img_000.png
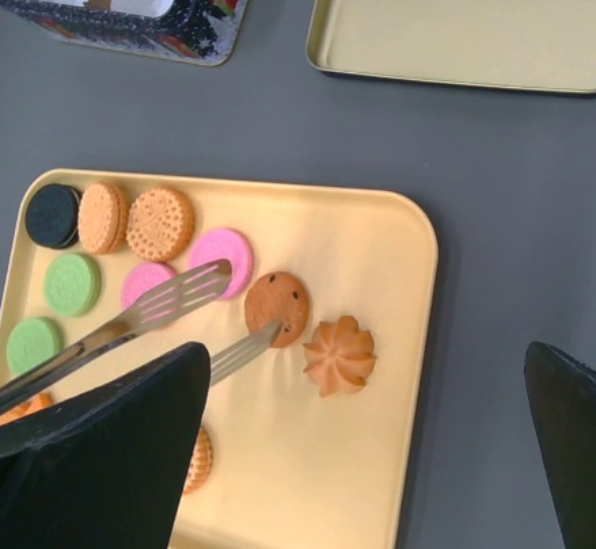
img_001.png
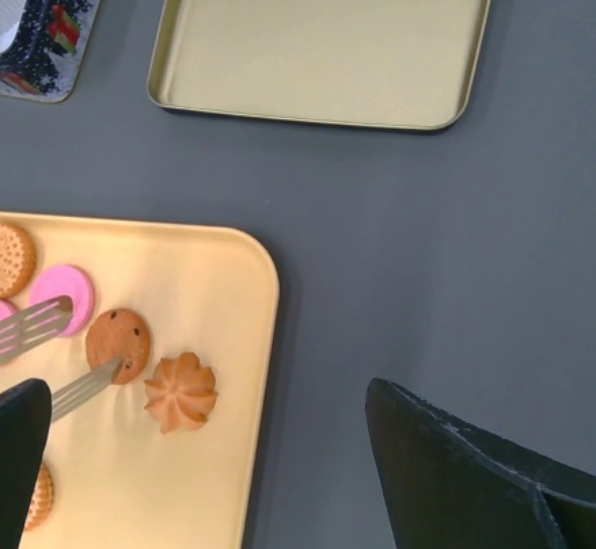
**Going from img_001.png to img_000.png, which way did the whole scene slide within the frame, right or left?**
Right.

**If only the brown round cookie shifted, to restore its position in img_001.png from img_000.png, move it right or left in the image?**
Left.

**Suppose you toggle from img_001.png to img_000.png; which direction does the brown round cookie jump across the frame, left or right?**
Right.

